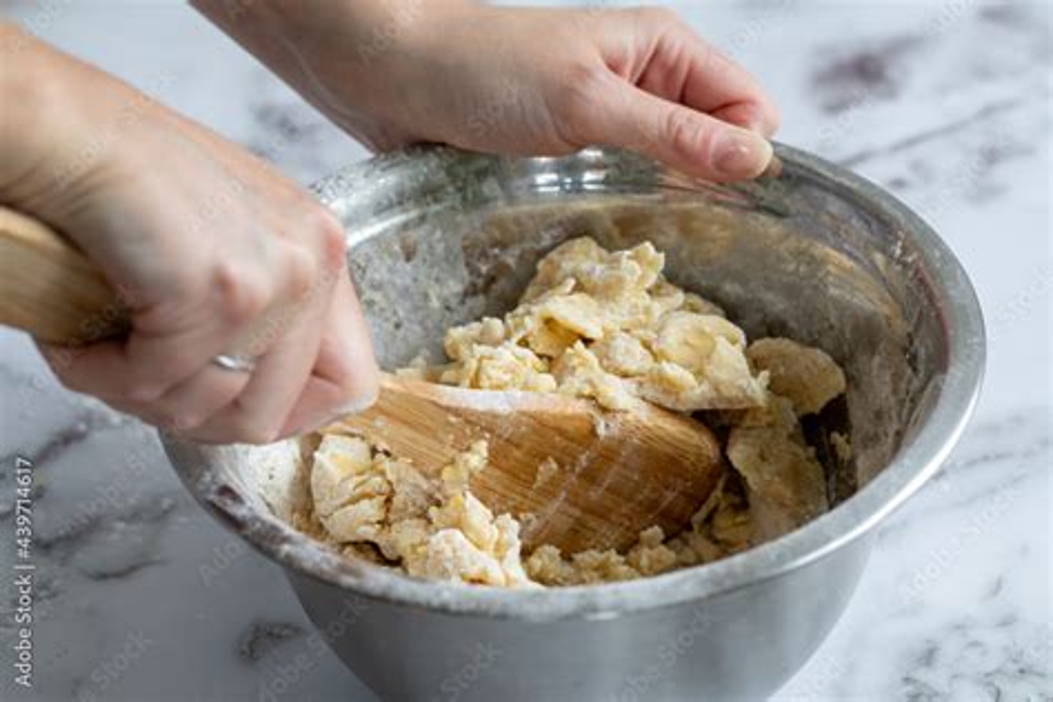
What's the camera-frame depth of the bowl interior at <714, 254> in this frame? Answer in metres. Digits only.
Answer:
0.700
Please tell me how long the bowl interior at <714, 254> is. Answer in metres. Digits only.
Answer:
0.240
